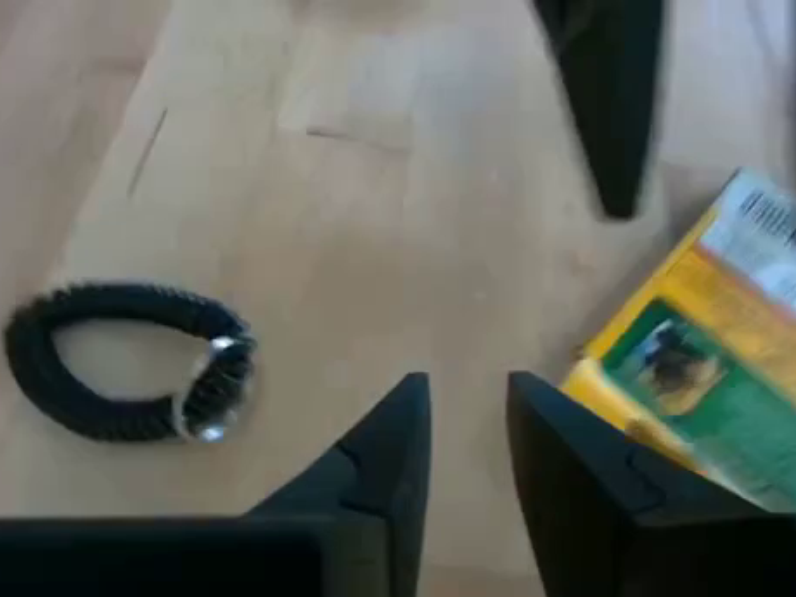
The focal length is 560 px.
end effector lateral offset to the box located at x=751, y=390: 7.6 centimetres to the right
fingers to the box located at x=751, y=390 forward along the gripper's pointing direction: 3.6 centimetres
